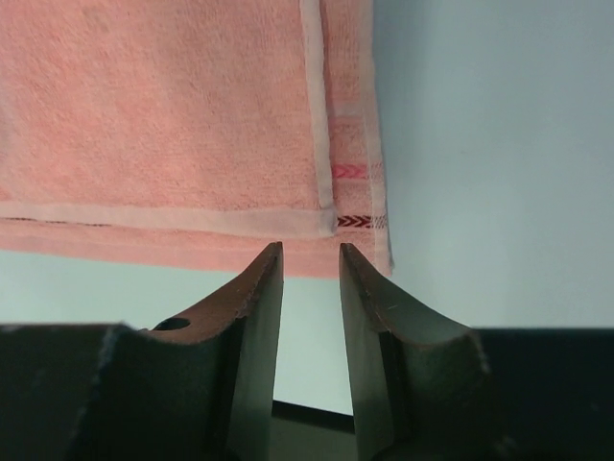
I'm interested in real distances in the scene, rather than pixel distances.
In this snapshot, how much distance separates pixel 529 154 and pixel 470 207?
36 millimetres

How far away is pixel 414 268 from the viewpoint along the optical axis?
0.215 metres

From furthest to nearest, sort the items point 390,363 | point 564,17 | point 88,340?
point 564,17, point 390,363, point 88,340

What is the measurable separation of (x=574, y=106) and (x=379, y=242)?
109 millimetres

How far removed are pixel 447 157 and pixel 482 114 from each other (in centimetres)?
2.4

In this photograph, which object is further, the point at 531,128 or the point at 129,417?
the point at 531,128

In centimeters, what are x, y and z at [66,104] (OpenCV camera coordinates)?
(-15.3, -8.3, 22.9)

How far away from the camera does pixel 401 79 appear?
6.64 inches

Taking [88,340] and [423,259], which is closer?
[88,340]

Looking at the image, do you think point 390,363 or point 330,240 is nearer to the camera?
point 390,363

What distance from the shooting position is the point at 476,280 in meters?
0.207

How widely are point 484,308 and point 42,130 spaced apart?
0.300 meters

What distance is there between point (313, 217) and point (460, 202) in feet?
0.256

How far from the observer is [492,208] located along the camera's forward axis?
0.609 feet

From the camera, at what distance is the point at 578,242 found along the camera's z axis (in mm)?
181

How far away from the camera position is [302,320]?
0.262 meters

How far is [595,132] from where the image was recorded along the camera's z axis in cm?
15.7

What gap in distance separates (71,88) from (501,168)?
0.246 metres

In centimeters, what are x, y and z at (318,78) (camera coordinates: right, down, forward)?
(0.3, -7.5, 17.6)

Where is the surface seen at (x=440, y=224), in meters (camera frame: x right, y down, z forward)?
(0.067, -0.007, 0.197)

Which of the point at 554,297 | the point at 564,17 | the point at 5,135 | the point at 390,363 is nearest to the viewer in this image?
the point at 390,363

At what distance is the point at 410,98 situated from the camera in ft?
0.564

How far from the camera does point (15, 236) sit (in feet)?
1.030
